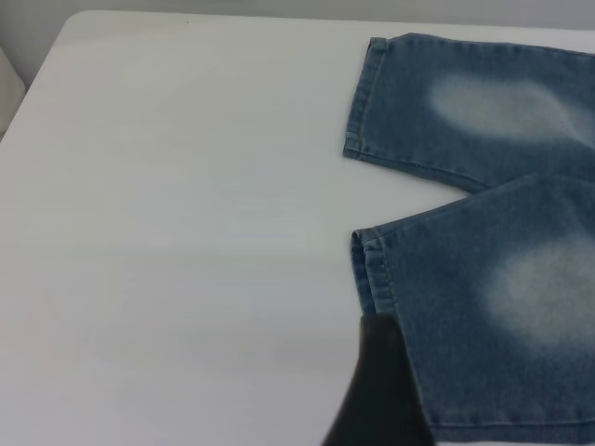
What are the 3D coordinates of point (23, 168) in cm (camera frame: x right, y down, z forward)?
(-27.5, -6.0, 56.5)

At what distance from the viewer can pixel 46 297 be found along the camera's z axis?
1.574 ft

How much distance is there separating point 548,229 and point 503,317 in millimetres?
102

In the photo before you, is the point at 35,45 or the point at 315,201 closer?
the point at 315,201

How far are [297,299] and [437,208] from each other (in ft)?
0.524

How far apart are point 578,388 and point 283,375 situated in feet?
0.718

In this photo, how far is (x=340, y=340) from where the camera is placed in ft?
1.496

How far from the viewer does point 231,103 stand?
62.0 cm

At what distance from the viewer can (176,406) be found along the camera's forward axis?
1.398 ft

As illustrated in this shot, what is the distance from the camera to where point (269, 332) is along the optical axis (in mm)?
460

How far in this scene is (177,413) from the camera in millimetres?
423

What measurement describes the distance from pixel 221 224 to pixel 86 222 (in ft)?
0.404

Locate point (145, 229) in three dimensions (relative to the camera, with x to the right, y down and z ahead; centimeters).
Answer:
(-14.4, 0.0, 52.1)

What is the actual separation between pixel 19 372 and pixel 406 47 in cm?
51.9

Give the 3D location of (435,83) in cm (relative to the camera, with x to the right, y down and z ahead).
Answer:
(14.6, -16.2, 63.3)

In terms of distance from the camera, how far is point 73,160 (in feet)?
1.875

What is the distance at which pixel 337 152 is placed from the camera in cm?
57.6

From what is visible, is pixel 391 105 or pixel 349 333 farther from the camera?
pixel 391 105

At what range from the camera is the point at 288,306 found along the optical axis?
47.4cm

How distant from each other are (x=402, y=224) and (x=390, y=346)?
0.412 meters
